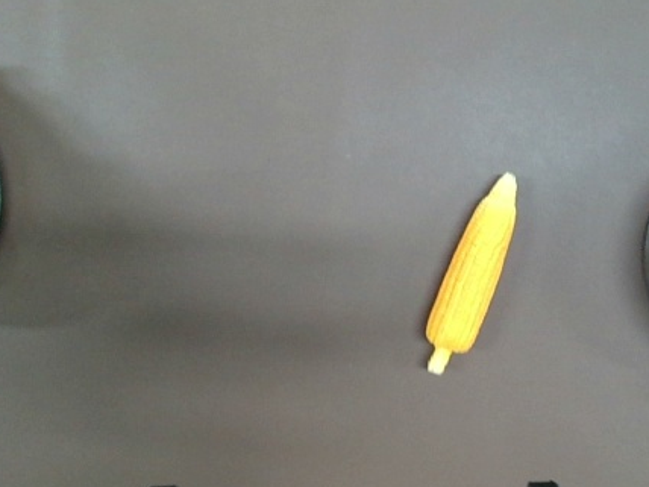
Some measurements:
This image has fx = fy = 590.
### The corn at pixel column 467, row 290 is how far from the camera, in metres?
0.56 metres

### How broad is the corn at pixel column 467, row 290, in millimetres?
46 millimetres

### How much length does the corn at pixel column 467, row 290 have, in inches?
8 inches

